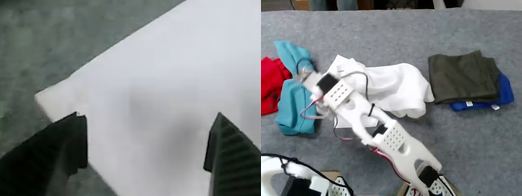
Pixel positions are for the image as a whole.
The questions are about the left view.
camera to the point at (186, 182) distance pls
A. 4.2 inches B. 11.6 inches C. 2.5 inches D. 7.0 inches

D

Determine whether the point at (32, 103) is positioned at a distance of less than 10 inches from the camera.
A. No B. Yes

B

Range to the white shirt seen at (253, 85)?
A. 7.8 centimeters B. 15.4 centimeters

B

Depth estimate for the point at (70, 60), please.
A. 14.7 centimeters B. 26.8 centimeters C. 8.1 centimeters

A

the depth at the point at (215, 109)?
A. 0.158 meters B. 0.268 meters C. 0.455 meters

A

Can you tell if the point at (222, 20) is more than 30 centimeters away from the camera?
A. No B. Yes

A

